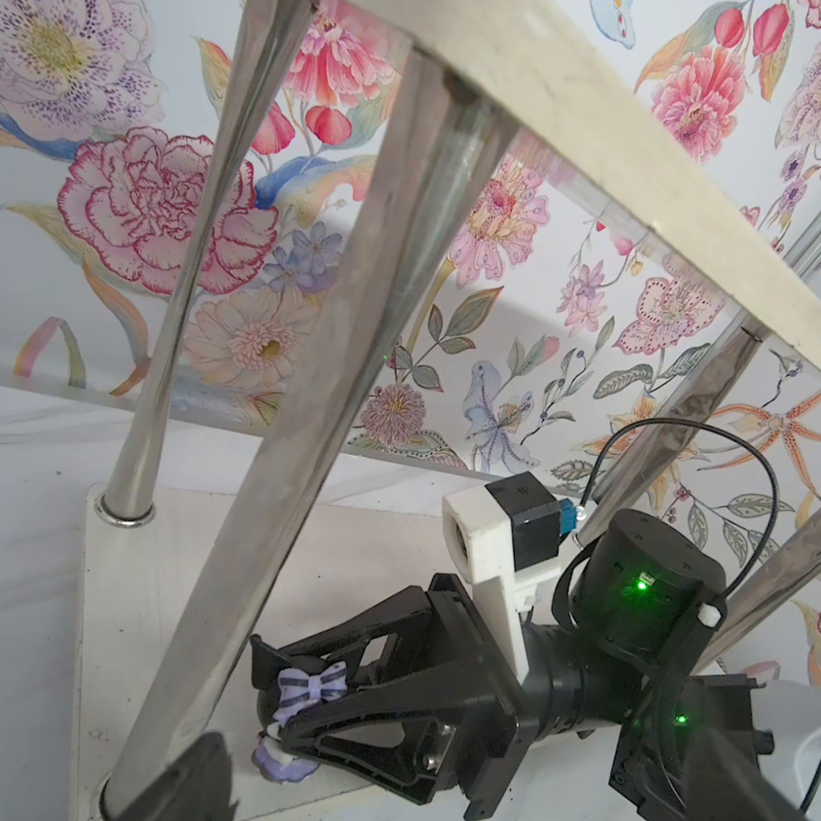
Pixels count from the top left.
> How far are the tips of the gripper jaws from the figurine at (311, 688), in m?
0.151 meters
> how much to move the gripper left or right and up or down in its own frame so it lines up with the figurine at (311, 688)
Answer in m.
0.061 meters left, then 0.095 meters down
